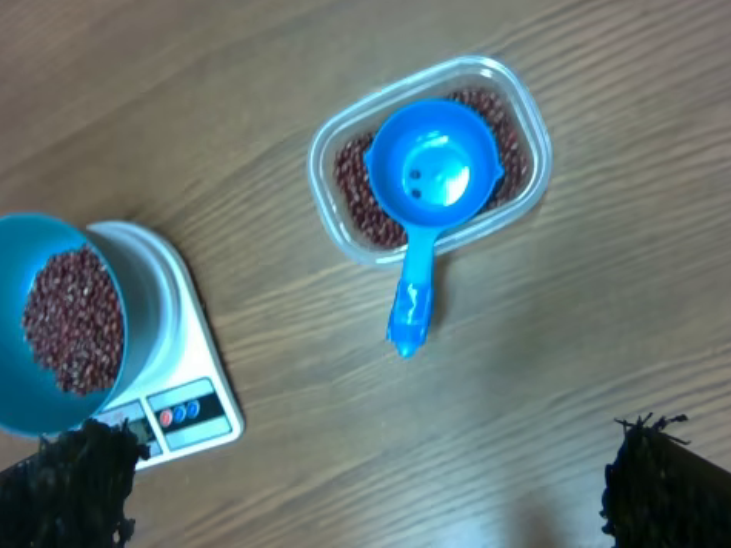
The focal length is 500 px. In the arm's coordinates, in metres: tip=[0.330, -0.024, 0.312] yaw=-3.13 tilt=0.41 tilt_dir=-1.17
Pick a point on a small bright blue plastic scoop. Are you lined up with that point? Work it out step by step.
Small bright blue plastic scoop: pixel (431, 157)
Where the gripper would land: (444, 292)
Offset right in the picture ≈ -0.009 m
Offset up in the picture ≈ 0.104 m
Picture right, in the arm's axes = (cos(yaw), sin(yaw)) = (cos(-3.13), sin(-3.13)) = (-1.000, -0.012)
Picture up, in the arm's axes = (-sin(yaw), cos(yaw)) = (0.012, -1.000)
Move = offset right × picture right + offset up × picture up = -0.009 × (-1.000, -0.012) + 0.104 × (0.012, -1.000) = (0.010, -0.104) m
Target = tip + move = (0.330, -0.024) + (0.010, -0.104) = (0.340, -0.128) m
Distance to move = √(0.010² + (-0.104)²) = 0.104 m
Lined up (within 0.02 m)? 0.104 ≥ 0.02, so no
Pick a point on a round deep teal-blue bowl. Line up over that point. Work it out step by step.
Round deep teal-blue bowl: pixel (6, 387)
Where the gripper would land: (444, 292)
Offset right in the picture ≈ -0.349 m
Offset up in the picture ≈ -0.077 m
Picture right, in the arm's axes = (cos(yaw), sin(yaw)) = (cos(-3.13), sin(-3.13)) = (-1.000, -0.012)
Picture up, in the arm's axes = (-sin(yaw), cos(yaw)) = (0.012, -1.000)
Move = offset right × picture right + offset up × picture up = -0.349 × (-1.000, -0.012) + (-0.077) × (0.012, -1.000) = (0.348, 0.081) m
Target = tip + move = (0.330, -0.024) + (0.348, 0.081) = (0.678, 0.057) m
Distance to move = √(0.348² + 0.081²) = 0.357 m
Lined up before moving (within 0.02 m)? 0.357 ≥ 0.02, so no
